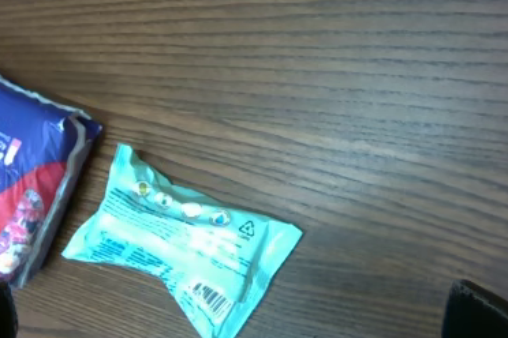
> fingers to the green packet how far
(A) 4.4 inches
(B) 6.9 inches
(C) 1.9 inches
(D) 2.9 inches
B
